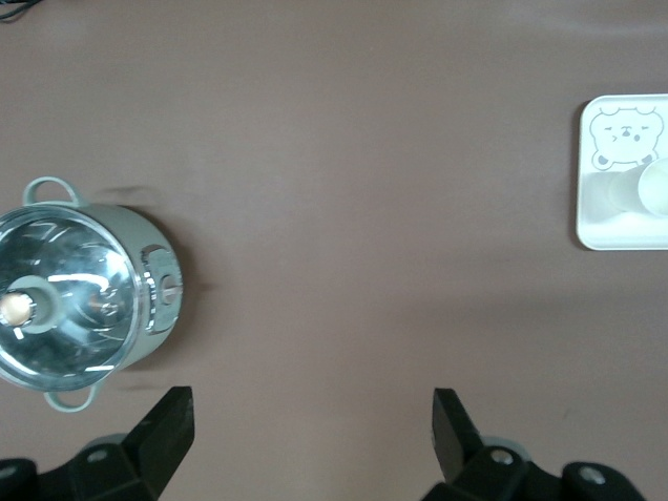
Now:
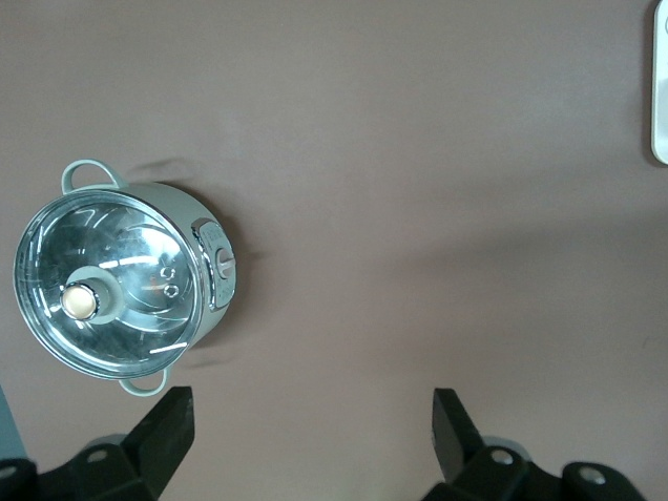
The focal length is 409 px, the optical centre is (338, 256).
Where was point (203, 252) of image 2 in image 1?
[148, 277]
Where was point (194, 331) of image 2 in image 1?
[126, 352]
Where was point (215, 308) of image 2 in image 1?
[153, 331]
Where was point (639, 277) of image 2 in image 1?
[562, 350]
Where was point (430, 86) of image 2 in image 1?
[383, 152]
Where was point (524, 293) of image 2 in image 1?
[455, 353]
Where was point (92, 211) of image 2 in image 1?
[51, 225]
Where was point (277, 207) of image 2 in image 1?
[231, 243]
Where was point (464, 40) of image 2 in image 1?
[417, 116]
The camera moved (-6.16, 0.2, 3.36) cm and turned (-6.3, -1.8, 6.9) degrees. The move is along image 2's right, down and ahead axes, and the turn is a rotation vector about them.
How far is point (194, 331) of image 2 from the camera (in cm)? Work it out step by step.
Same point in image 1: (126, 352)
Lens distortion: small
Corrected for the turn = (126, 352) rotated by (6.3, 1.8, -6.9) degrees = (156, 327)
Disparity in x = 156 - 194 = -38 px
Pixels from centre = 156 - 338 = -182 px
Depth = (focal length × move right - pixels from centre × move ahead) / disparity = (409 × (-6.16) - (-182) × 3.36) / (-38) = (-2519.44 - (-611.52)) / (-38) = -1907.92 / (-38) = 50.2 cm
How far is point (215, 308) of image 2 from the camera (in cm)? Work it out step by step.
Same point in image 1: (153, 331)
Lens distortion: small
Corrected for the turn = (153, 331) rotated by (6.3, 1.8, -6.9) degrees = (178, 305)
Disparity in x = 178 - 215 = -37 px
Pixels from centre = 178 - 338 = -160 px
Depth = (focal length × move right - pixels from centre × move ahead) / disparity = (409 × (-6.16) - (-160) × 3.36) / (-37) = (-2519.44 - (-537.6)) / (-37) = -1981.84 / (-37) = 53.6 cm
